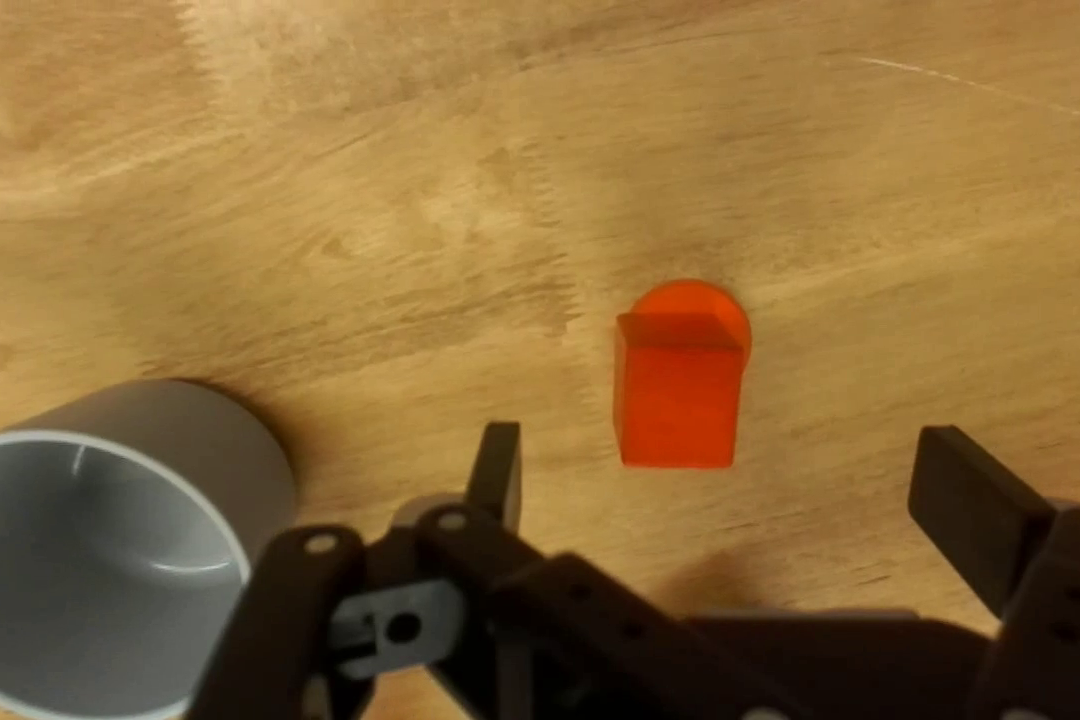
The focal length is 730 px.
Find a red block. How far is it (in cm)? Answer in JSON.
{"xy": [680, 410], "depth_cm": 17.8}
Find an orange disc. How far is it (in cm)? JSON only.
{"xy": [690, 299], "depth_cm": 20.7}
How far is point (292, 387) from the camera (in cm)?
23.0
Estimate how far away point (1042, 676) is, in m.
0.075
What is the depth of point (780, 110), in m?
0.210
